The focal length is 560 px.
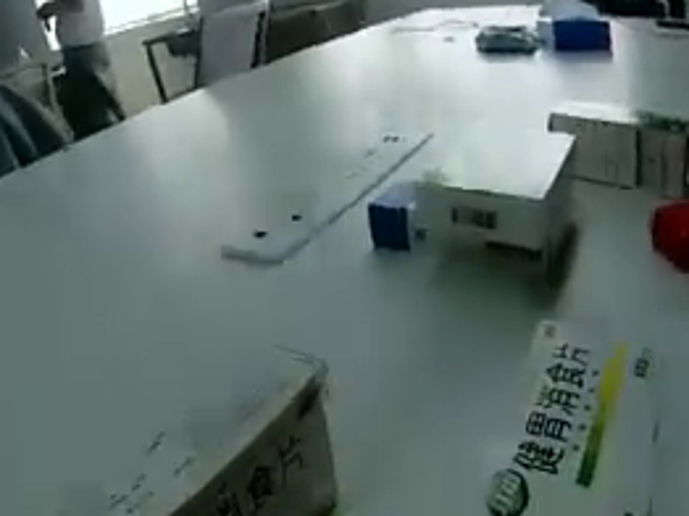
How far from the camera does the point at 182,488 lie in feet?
0.436

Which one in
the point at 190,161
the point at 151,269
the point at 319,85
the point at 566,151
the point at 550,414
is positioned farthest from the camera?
the point at 319,85

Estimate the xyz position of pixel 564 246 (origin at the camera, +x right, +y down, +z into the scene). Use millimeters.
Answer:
(149, -8, 351)

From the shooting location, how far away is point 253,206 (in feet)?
1.558

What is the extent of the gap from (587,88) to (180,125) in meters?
0.615

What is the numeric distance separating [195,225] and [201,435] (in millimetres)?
328

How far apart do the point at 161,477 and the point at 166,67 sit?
3.498 m

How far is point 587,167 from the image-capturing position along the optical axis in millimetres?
430

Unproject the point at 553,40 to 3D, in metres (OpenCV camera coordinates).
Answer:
(0.442, -0.404, 0.989)

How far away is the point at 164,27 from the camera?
3396 mm

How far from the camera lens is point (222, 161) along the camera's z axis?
605 millimetres

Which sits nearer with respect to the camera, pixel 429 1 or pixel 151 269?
pixel 151 269

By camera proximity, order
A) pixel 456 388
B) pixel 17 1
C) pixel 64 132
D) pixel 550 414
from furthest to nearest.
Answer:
1. pixel 17 1
2. pixel 64 132
3. pixel 456 388
4. pixel 550 414

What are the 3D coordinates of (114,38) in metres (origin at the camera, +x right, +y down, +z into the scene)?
(-1.574, -1.634, 3.605)

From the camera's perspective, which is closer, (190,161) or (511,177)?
(511,177)

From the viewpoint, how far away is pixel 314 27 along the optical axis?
2.484 metres

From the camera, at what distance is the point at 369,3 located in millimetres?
2671

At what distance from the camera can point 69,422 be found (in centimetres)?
24.8

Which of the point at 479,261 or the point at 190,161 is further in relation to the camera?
the point at 190,161

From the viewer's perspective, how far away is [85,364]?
0.294 meters

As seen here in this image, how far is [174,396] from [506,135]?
0.271 metres

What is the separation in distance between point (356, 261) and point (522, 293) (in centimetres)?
11.2

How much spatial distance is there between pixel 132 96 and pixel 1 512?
411.3 cm
